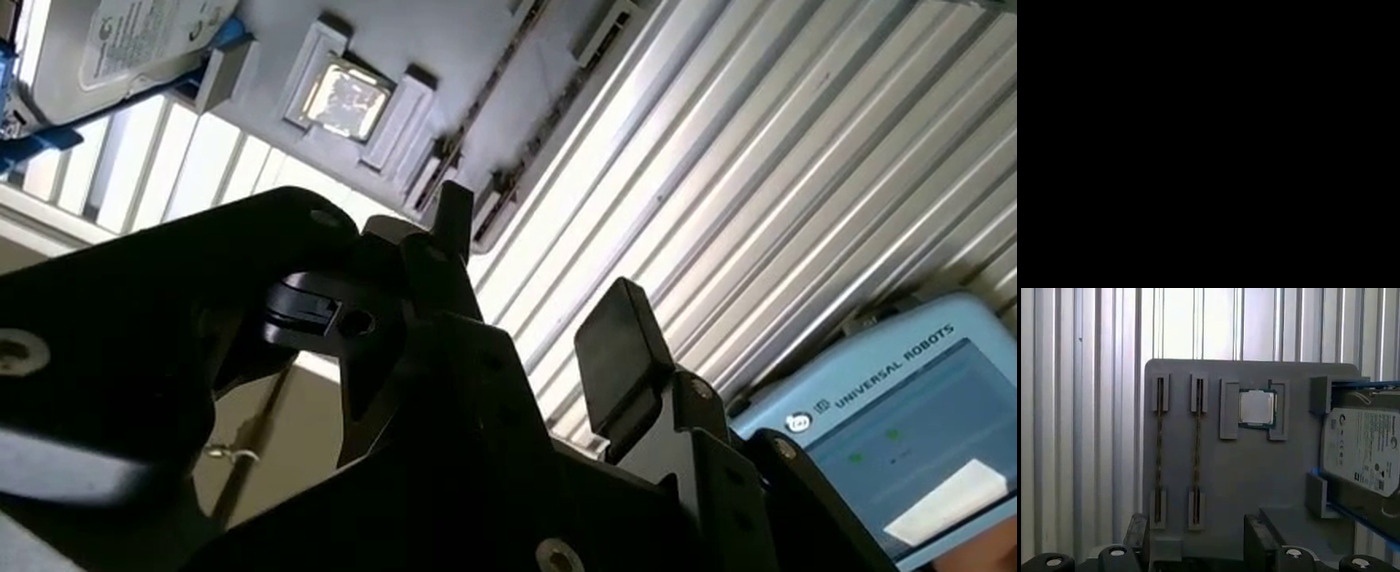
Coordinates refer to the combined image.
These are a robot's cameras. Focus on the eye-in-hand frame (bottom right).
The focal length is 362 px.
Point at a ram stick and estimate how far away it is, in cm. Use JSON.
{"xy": [1160, 453], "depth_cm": 34.8}
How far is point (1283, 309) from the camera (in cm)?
35.0
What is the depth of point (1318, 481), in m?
0.324
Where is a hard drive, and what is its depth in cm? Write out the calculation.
Position in the image: (1377, 463)
Edges: (1389, 538), (1393, 387)
Apparent size = sqrt((1393 - 1389)^2 + (538 - 387)^2) = 151 px
Actual size ≈ 10.2 cm
Depth = focal length * actual size / apparent size = 362 * 10.2 / 151 = 24.5 cm
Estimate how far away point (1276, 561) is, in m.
0.102
